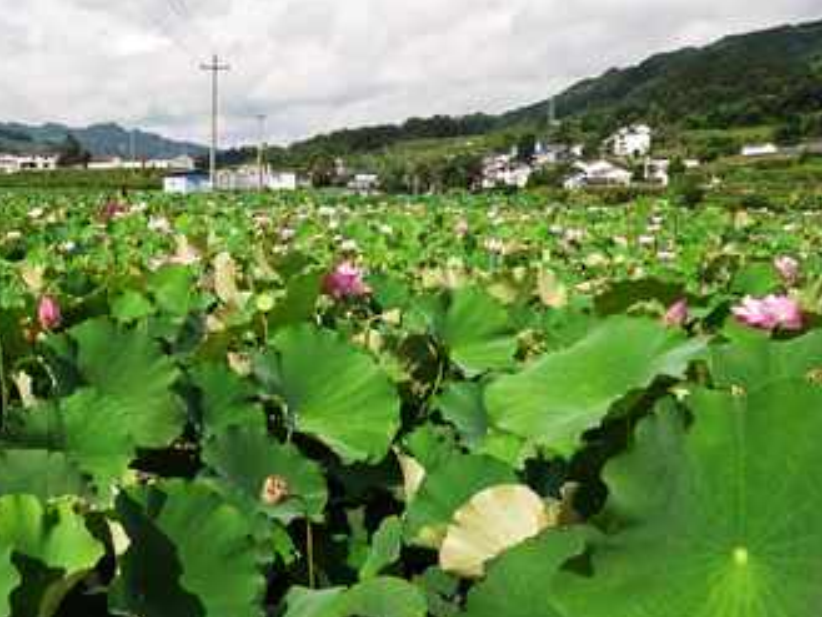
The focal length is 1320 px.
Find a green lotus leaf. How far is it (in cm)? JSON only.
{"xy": [585, 380], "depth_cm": 286.0}
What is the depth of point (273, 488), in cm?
285.8
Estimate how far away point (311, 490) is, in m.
2.861
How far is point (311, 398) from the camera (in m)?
2.881
